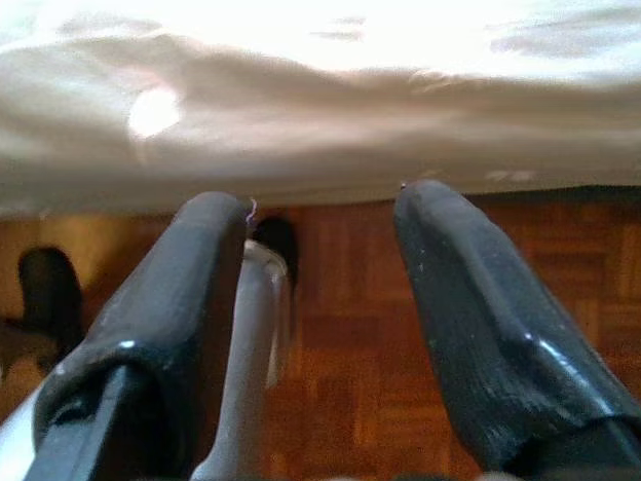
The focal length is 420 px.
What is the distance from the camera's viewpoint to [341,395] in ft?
2.416

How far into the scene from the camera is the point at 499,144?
0.727ft

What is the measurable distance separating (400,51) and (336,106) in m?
0.039

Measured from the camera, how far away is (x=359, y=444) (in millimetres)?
750

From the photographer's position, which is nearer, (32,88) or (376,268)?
(32,88)

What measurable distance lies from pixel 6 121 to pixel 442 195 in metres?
0.235

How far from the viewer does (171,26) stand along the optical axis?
0.185m

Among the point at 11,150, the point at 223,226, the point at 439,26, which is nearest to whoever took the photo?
the point at 223,226

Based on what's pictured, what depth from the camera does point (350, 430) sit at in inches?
29.37

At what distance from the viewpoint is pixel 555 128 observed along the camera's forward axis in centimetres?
21.4

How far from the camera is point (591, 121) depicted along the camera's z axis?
0.693ft

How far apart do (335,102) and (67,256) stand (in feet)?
1.994

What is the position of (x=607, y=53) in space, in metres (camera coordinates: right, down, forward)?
(0.133, -0.086, 0.188)

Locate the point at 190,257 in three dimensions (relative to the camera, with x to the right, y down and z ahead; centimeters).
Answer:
(-2.1, 0.3, 6.4)

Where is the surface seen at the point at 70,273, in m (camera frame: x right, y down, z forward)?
(-0.398, 0.053, 0.641)

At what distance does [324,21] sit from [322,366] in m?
0.634

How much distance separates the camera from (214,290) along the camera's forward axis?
0.063 meters

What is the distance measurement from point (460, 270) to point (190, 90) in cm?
17.9

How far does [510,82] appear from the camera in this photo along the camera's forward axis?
19.4 cm

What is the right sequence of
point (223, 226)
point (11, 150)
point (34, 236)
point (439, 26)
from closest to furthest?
point (223, 226) → point (439, 26) → point (11, 150) → point (34, 236)

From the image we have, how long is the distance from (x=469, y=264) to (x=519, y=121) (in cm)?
17.7

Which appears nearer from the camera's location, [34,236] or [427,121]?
[427,121]

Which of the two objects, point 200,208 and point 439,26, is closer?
point 200,208
